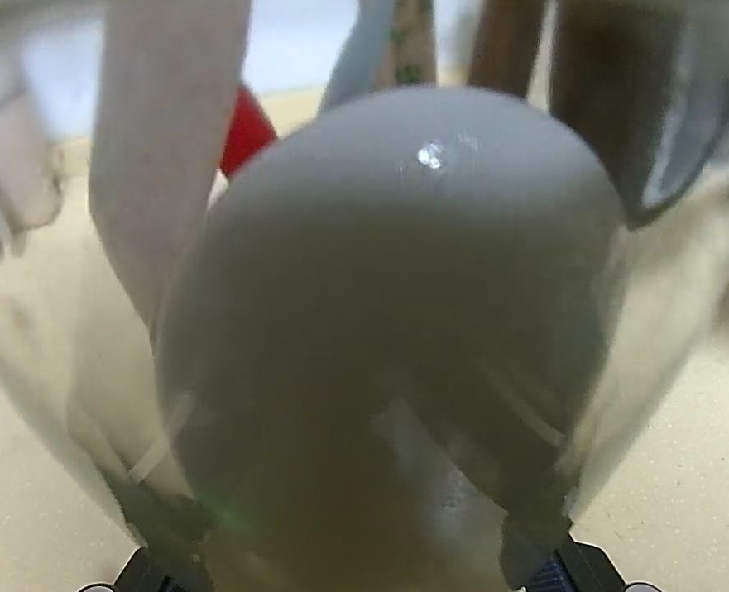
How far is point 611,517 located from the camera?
0.146 m

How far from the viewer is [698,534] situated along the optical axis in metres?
0.136

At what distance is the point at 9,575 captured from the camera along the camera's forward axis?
0.124 metres

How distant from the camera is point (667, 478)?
0.157 m

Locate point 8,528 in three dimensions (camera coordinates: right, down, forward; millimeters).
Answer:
(-133, 81, 139)

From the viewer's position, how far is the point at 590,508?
0.150 meters

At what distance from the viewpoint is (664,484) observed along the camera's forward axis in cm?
15.5

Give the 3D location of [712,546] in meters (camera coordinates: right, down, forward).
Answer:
(0.123, 0.083, 0.131)

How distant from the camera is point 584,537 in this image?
0.462 ft

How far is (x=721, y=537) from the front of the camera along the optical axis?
0.134 metres

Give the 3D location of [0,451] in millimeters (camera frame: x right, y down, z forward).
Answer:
(-155, 60, 168)

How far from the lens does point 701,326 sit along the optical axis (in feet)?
0.749
